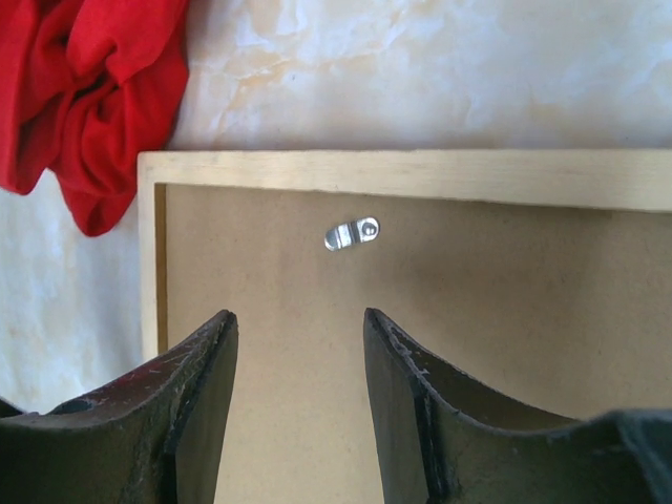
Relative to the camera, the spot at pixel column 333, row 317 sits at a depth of 7.1 inches.
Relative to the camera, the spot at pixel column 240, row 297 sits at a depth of 8.1 inches.
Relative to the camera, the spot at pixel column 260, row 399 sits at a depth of 8.2 inches.
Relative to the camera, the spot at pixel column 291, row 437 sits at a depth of 7.9 inches.
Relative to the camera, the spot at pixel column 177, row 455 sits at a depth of 3.1 inches.
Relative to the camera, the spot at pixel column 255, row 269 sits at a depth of 7.8 inches.
